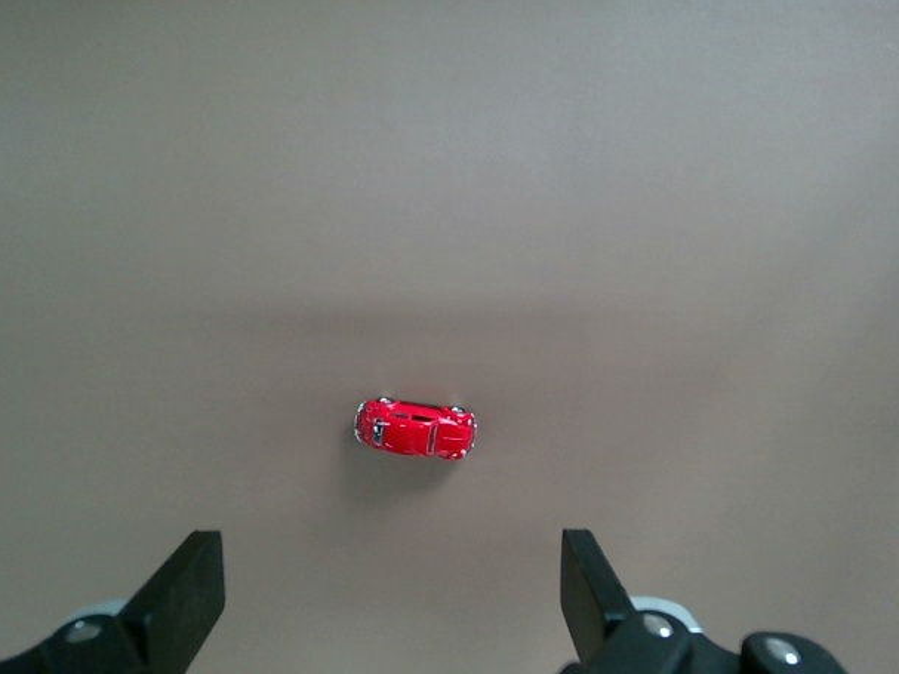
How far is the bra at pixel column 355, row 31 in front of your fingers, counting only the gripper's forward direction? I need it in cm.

can't see any bra

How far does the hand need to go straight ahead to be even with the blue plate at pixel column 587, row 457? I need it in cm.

no blue plate visible

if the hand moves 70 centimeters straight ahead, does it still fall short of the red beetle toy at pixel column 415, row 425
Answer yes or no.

no

